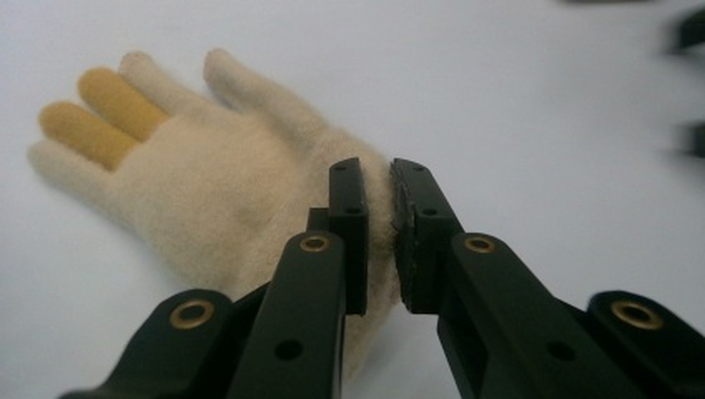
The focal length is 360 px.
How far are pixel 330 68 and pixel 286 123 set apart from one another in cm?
6.6

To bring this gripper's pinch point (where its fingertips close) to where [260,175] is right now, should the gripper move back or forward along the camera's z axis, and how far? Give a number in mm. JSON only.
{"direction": "forward", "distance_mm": 38}

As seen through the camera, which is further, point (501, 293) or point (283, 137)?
point (283, 137)

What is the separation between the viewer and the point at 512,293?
0.206ft

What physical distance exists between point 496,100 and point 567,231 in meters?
0.08

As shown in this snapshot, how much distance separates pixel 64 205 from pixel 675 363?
0.22m

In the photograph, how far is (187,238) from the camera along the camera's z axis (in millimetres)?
137

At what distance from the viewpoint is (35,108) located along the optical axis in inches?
7.64

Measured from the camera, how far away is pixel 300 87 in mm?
203

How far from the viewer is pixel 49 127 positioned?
6.69 inches

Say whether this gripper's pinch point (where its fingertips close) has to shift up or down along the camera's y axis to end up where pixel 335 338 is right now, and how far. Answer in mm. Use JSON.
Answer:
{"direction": "down", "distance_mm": 19}

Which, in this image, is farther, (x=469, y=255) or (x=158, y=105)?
(x=158, y=105)

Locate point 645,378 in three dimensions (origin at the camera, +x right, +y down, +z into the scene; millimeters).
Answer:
(42, 26, 52)

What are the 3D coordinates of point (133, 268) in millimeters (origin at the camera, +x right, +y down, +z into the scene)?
(-98, 31, 161)

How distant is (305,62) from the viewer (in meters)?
0.21

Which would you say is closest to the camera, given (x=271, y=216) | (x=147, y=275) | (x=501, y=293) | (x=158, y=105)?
(x=501, y=293)

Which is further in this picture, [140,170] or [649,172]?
[649,172]

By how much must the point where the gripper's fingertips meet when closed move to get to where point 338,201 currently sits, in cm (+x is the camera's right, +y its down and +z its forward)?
(-1.3, -0.1, -2.0)

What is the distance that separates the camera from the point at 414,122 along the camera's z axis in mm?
195

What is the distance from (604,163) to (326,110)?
0.15m

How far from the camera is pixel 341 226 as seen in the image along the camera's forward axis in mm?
85

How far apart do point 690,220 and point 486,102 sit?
0.379ft

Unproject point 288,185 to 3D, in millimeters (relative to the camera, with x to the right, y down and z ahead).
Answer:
(-26, -6, 145)

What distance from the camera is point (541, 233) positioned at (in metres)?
0.17

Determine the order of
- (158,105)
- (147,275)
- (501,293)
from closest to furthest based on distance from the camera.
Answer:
(501,293) → (147,275) → (158,105)

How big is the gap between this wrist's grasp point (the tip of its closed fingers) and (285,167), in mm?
58

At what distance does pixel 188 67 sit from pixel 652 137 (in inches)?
10.36
